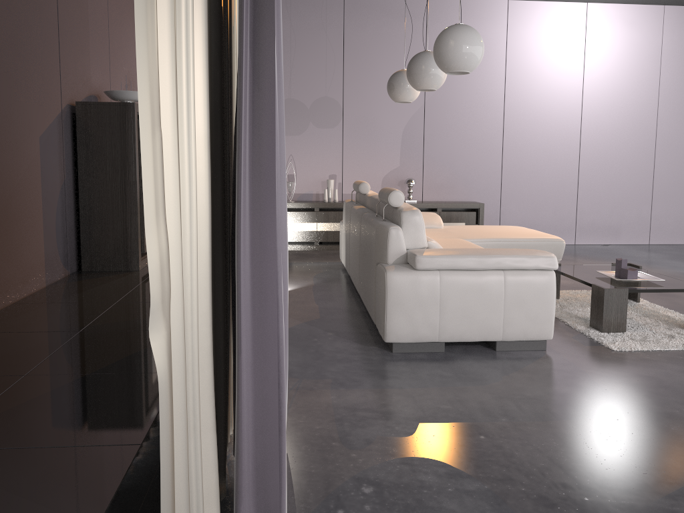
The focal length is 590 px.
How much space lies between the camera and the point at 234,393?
200 centimetres

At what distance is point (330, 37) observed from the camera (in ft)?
23.1

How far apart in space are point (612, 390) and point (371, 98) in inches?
202

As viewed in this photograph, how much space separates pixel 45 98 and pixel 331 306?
2216mm

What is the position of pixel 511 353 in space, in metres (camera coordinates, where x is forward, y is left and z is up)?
(3.17, -0.91, -0.68)

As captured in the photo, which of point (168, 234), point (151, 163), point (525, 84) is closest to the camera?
point (151, 163)

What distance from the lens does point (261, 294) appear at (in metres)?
1.50

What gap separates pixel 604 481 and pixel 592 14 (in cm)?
677

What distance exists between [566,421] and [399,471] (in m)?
0.80

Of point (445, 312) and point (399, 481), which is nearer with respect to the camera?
point (399, 481)

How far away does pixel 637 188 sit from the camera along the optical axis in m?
7.57

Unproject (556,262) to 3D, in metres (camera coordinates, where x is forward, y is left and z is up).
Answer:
(3.16, -1.14, -0.19)

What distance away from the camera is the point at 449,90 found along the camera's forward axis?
7236 millimetres

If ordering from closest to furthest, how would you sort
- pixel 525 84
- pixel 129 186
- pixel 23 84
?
pixel 23 84
pixel 129 186
pixel 525 84

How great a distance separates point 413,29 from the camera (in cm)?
712

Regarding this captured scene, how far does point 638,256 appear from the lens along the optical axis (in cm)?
668

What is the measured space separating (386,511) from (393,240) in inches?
67.4

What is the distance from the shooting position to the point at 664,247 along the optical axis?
7423 mm

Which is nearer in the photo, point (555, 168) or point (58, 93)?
point (58, 93)

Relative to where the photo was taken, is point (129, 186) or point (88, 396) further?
point (129, 186)

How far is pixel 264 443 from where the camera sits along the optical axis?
156 cm

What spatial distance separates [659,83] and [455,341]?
5.99 metres

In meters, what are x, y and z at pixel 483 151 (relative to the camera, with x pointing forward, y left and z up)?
(7.35, -1.75, 0.94)
